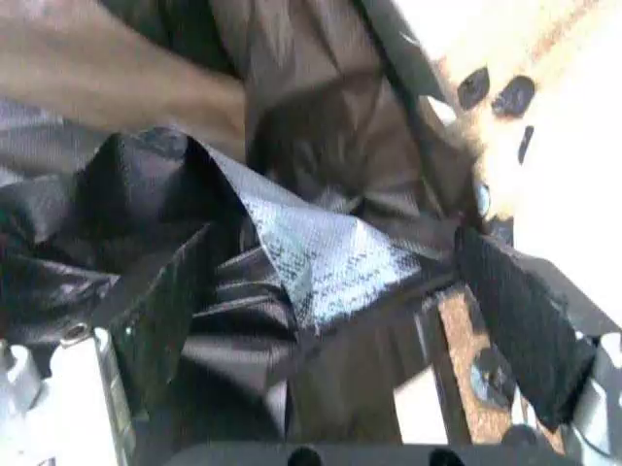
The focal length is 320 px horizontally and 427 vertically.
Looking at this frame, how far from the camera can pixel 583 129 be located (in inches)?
17.34

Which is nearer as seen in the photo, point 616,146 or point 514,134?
point 616,146

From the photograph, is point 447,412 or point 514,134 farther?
point 514,134

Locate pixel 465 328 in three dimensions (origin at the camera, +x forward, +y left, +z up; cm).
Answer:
(45.4, -22.7, -10.3)

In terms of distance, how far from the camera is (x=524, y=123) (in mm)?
513

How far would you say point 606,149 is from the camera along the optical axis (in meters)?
0.406

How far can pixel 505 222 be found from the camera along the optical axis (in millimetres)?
482

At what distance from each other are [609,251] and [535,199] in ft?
0.556

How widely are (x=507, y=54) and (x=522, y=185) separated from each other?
0.221 metres

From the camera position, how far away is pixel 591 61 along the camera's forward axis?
0.461m

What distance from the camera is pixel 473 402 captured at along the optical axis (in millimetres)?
429

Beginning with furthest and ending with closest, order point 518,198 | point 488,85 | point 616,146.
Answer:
point 488,85 → point 518,198 → point 616,146

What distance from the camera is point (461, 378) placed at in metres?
0.445

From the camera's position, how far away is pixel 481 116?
58.5cm

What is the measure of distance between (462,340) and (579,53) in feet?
1.240

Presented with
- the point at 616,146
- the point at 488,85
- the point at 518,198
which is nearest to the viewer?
the point at 616,146

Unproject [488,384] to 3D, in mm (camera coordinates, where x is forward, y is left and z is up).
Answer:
(422, -243, -154)

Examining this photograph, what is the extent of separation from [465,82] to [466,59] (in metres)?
0.045

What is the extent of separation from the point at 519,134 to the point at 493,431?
0.353 m

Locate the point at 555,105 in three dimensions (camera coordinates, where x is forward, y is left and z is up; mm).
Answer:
(483, -382, 150)

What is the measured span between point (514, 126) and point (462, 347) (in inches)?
11.71

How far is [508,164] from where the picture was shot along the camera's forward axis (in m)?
0.513

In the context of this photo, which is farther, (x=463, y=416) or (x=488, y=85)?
(x=488, y=85)
